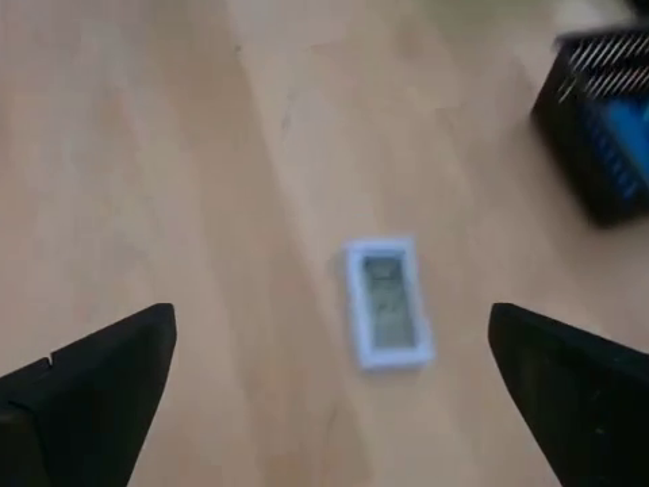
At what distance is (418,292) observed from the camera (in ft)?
0.773

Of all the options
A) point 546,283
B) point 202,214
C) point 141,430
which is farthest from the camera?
point 546,283

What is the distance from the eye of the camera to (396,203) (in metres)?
0.255

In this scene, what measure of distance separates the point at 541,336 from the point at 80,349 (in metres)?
0.089

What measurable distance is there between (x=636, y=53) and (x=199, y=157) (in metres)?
0.268

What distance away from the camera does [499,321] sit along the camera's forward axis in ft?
0.352

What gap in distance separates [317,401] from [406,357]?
0.152 feet

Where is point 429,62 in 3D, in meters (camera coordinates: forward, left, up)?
(0.302, -0.070, 0.122)

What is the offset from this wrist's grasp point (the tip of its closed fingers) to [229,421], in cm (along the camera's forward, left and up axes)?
(8.5, 4.5, -6.1)

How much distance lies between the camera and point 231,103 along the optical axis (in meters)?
0.262

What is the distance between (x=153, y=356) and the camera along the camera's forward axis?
9.1cm

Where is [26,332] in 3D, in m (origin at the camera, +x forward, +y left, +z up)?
(0.193, 0.140, -0.042)

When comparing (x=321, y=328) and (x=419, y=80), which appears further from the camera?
(x=419, y=80)

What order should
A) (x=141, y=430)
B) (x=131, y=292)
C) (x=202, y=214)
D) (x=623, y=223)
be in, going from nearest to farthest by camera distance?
(x=141, y=430), (x=131, y=292), (x=202, y=214), (x=623, y=223)

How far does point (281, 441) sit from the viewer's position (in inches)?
7.69

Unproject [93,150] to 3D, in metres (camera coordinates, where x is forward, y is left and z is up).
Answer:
(0.234, 0.129, 0.052)

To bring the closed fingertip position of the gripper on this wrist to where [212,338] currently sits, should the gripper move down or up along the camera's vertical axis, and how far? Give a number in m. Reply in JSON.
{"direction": "down", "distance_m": 0.027}

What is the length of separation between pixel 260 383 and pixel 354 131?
0.156 meters

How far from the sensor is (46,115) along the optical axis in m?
0.237

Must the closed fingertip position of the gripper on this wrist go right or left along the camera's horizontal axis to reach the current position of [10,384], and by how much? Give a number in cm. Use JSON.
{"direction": "left", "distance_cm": 4.8}

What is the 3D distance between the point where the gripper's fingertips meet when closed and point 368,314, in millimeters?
105

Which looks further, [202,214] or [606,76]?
[606,76]

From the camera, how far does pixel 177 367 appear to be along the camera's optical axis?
0.199m

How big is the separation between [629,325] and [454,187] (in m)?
0.119

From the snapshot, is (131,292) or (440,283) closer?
(131,292)

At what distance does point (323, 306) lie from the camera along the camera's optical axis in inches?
8.81

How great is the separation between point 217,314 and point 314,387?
0.059 meters
